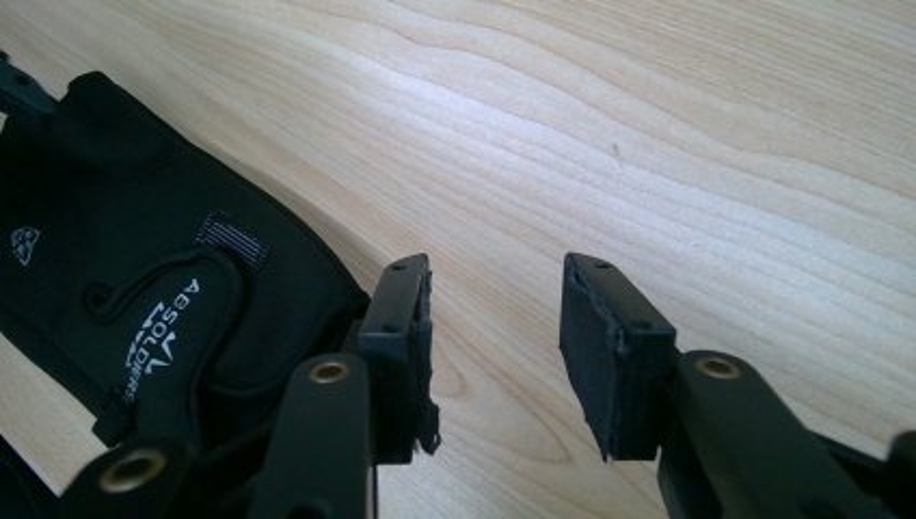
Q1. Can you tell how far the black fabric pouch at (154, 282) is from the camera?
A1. Depth: 6.0 in.

